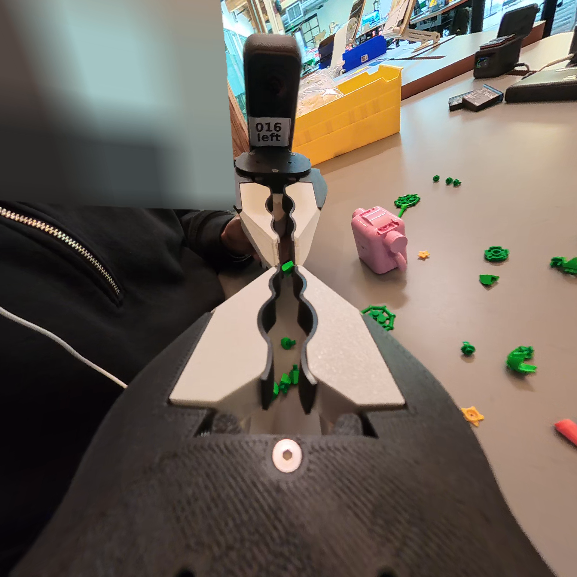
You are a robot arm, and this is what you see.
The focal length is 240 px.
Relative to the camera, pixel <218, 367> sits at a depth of 73 millimeters.
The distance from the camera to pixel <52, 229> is 178 millimeters.
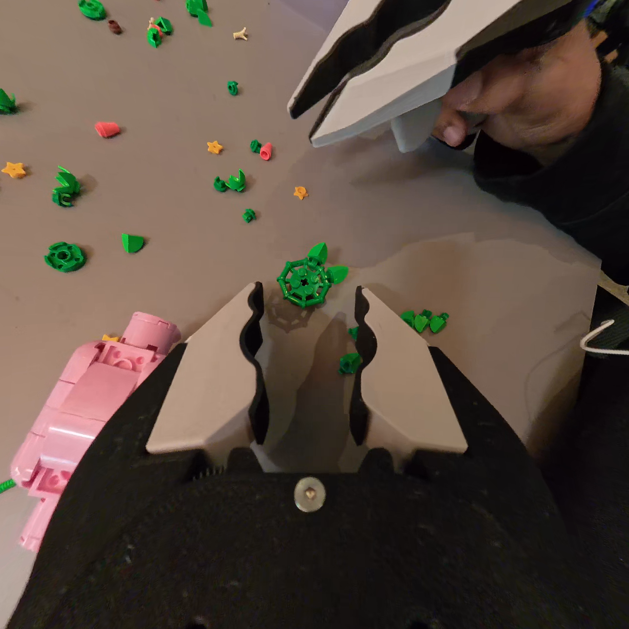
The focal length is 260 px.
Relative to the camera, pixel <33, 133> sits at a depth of 158 millimeters.
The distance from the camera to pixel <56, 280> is 138 millimeters.
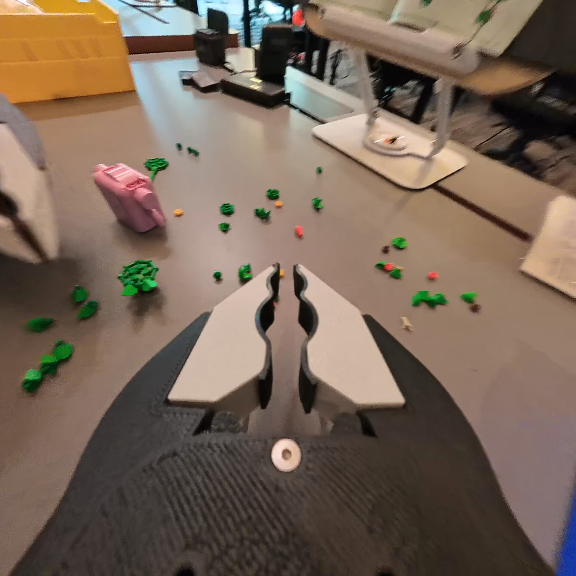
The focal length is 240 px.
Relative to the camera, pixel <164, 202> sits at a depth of 283 millimeters.
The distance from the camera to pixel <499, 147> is 2118 millimeters.
